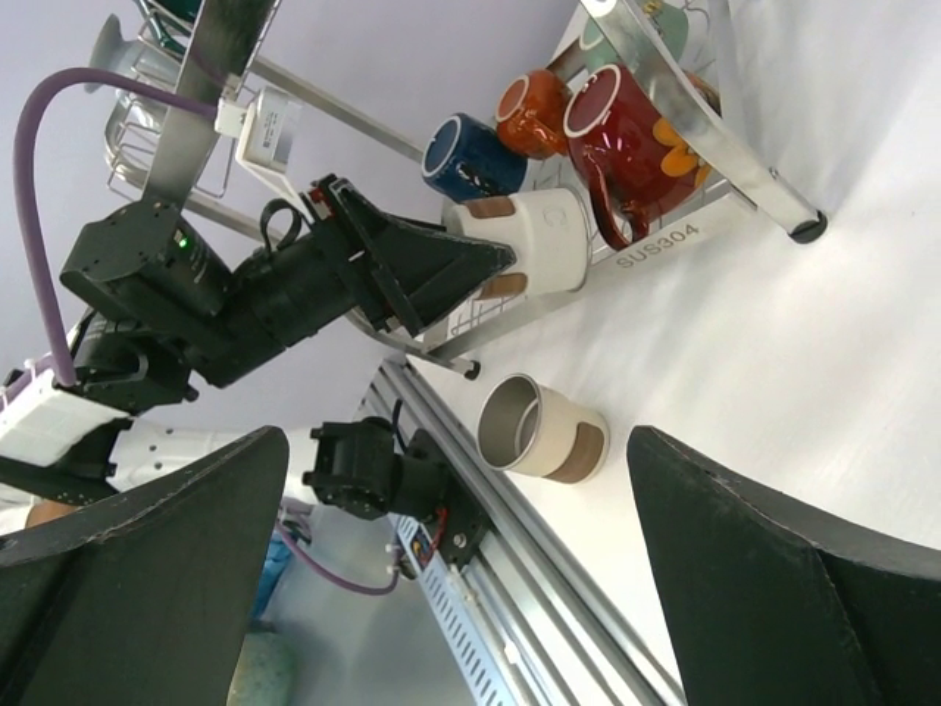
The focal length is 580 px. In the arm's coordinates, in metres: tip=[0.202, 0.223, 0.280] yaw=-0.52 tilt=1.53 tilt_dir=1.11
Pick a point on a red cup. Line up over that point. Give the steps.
Red cup: at (638, 169)
Spot straight below the gripper: (888, 591)
Offset right in the picture ≈ -0.017 m
Offset up in the picture ≈ 0.267 m
Picture right, in the arm's axes = (cos(yaw), sin(yaw)) = (cos(-0.52), sin(-0.52)) = (0.868, -0.497)
Picture up, in the arm's axes = (-sin(yaw), cos(yaw)) = (0.497, 0.868)
Move = offset right * picture right + offset up * picture up = -0.017 * (0.868, -0.497) + 0.267 * (0.497, 0.868) = (0.118, 0.240) m
Target = tip + move = (0.202, 0.223) + (0.118, 0.240) = (0.320, 0.463) m
Distance to move = sqrt(0.118^2 + 0.240^2) = 0.267 m
Lined up to begin with (within 0.02 m)? 0.267 >= 0.02, so no
